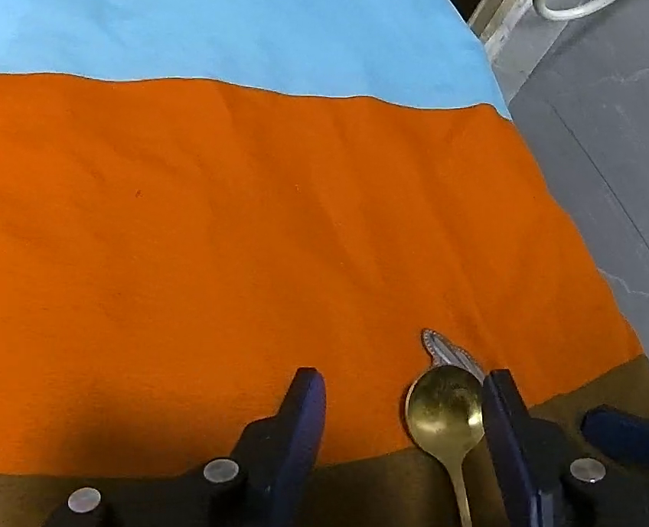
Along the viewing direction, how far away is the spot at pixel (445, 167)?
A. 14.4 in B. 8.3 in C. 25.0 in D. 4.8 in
B
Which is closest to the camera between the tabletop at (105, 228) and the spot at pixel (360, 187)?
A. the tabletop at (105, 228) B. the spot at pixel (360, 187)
A
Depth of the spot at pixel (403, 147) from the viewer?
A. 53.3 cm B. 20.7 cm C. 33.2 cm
B
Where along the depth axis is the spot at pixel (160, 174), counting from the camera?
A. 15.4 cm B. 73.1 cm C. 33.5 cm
A
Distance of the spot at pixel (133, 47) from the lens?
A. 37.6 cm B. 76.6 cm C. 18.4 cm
C
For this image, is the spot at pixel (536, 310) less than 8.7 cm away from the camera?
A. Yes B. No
B
